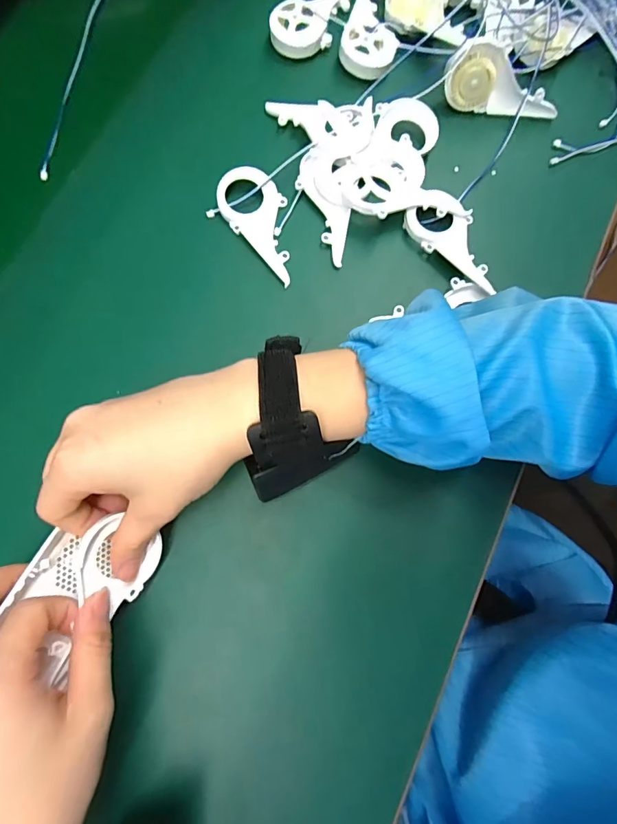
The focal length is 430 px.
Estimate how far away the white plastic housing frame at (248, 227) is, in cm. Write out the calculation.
Edge pixels: (216, 196), (290, 278)
True size: about 8.1 cm
Size in pixels = sqrt((290 - 216)^2 + (278 - 196)^2) = 110 px
Depth = focal length * true size / size in pixels = 430 * 8.1 / 110 = 31.7 cm
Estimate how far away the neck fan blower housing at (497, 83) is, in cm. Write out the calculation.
Edge pixels: (448, 105), (554, 105)
True size: about 8.1 cm
Size in pixels = 554 - 448 = 106 px
Depth = focal length * true size / size in pixels = 430 * 8.1 / 106 = 32.9 cm
